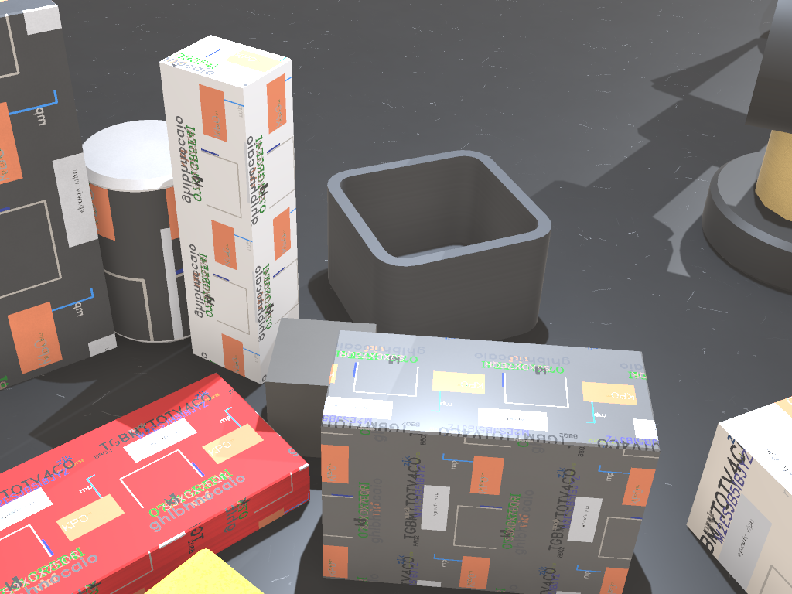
3D distance between pixel column 183, row 466 and the box at column 484, row 463:
0.15 metres.
larger camera distance the box at column 484, row 463 or the bin at column 431, row 223:
The bin.
depth order pixel column 303, row 202 vs pixel column 181, row 113 - farther:
Pixel column 303, row 202.
range to pixel column 83, row 536:
0.45 metres.
